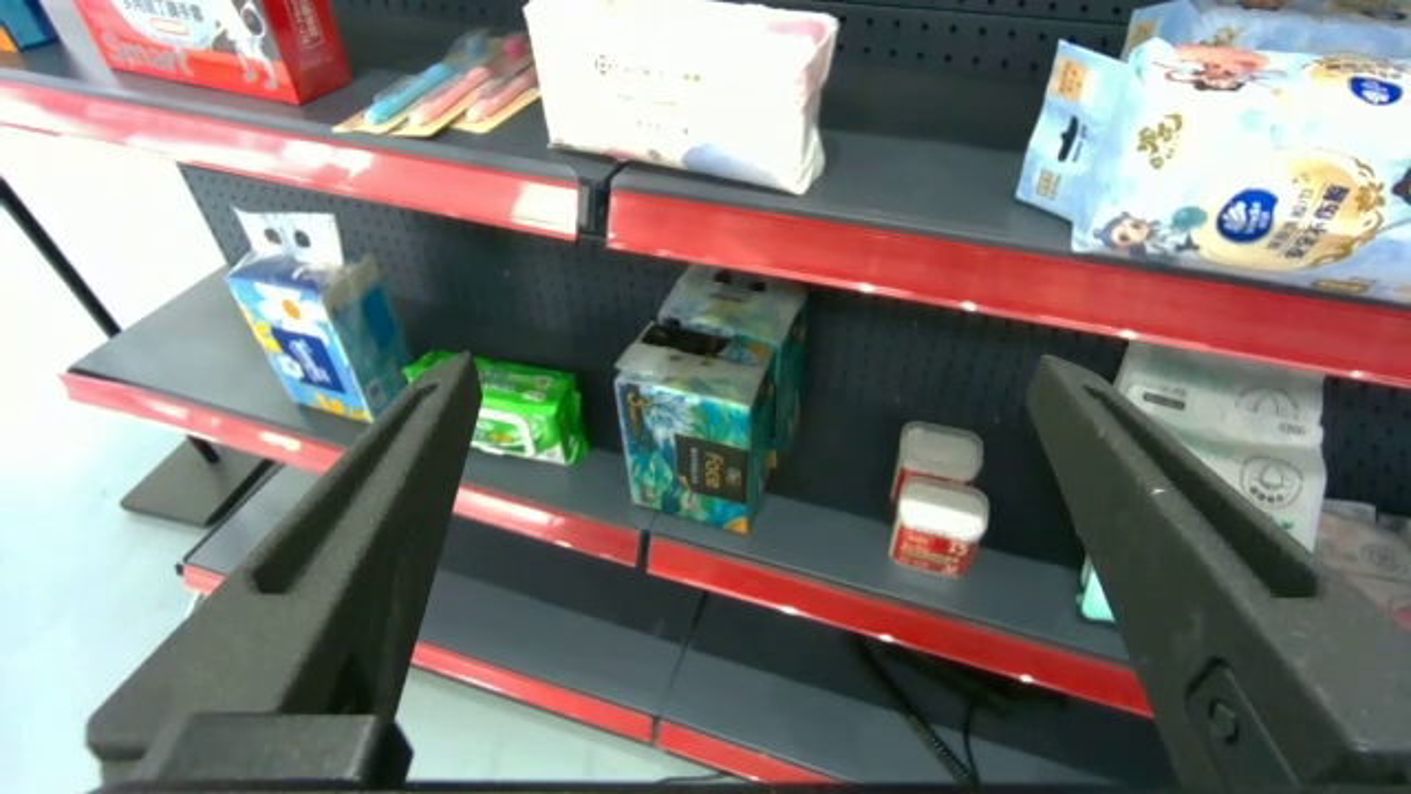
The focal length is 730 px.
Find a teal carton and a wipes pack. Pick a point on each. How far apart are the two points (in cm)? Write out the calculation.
Teal carton: at (311, 296), depth ≈ 72.6 cm
Wipes pack: at (1218, 157), depth ≈ 37.7 cm
Difference in the image plane ≈ 65.9 cm
Depth difference = 72.6 − 37.7 = 34.9 cm
Straight-line distance = √(difference in the image plane² + depth difference²) = √(65.9² + 34.9²) = 74.6 cm
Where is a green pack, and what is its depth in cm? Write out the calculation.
Position in the image: (532, 404)
Edges: (522, 455), (536, 368)
Size in pixels = √((536 − 522)² + (455 − 368)²) = 88 px
True size ≈ 9.4 cm
Depth = focal length × true size / size in pixels = 730 × 9.4 / 88 = 78.0 cm
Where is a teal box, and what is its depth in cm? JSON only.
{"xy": [693, 395], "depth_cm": 63.7}
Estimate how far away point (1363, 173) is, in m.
0.364
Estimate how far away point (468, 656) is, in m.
0.972
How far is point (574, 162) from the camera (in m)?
0.511
